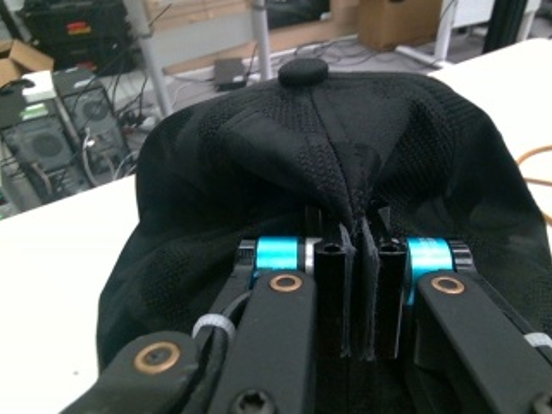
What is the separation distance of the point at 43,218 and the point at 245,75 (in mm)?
1898

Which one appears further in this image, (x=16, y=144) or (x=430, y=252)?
(x=16, y=144)

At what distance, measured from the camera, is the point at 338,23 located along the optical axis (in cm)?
257.6

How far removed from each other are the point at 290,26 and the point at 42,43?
1447 mm

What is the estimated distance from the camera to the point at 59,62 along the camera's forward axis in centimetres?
222.9

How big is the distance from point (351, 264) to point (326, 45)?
9.139 ft

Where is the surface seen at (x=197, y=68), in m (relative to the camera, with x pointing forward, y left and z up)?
(2.366, 0.478, 0.860)

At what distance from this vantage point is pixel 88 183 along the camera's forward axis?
1.341 m

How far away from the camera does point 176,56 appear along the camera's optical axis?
1.676m

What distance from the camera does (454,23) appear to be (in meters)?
1.944

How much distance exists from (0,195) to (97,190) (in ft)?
3.621

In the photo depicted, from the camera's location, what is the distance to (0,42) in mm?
2072

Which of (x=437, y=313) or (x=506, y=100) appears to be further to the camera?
(x=506, y=100)

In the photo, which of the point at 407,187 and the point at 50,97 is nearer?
the point at 407,187

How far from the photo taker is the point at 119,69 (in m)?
2.353

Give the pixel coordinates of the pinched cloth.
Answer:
(357, 214)

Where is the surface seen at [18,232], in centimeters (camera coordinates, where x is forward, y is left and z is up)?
(34.4, 22.3, -2.2)

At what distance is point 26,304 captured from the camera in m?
0.271
